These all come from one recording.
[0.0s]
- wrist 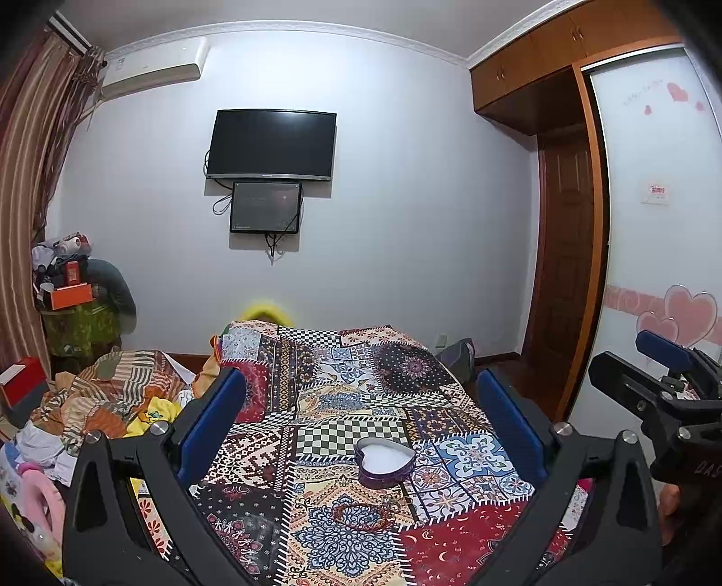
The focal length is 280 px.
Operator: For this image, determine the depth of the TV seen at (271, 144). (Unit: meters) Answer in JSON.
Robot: {"value_m": 1.35}
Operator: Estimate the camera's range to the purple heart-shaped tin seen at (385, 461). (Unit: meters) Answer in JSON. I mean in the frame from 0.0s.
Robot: {"value_m": 0.38}
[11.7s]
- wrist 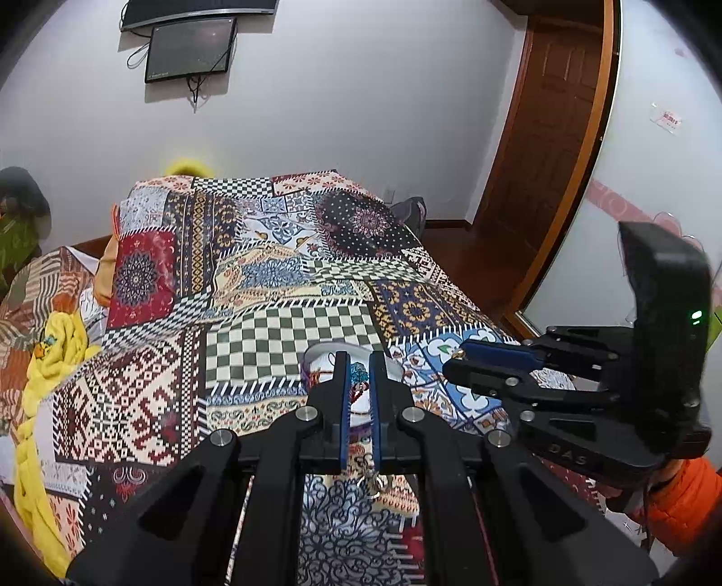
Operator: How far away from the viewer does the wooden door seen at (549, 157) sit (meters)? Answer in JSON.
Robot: {"value_m": 1.36}
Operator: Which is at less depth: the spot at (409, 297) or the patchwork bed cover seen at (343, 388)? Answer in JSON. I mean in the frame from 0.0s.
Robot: {"value": "patchwork bed cover seen at (343, 388)"}
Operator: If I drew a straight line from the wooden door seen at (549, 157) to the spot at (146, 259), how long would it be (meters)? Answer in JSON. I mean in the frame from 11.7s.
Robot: {"value_m": 2.08}
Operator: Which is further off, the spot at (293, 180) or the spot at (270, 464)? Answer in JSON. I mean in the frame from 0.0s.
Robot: {"value": "spot at (293, 180)"}
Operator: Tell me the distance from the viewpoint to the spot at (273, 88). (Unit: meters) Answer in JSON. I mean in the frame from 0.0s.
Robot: {"value_m": 1.33}
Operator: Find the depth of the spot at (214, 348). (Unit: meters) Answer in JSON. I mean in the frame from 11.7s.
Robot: {"value_m": 0.26}
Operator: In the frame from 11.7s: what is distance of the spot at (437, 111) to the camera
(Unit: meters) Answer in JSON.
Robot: {"value_m": 1.45}
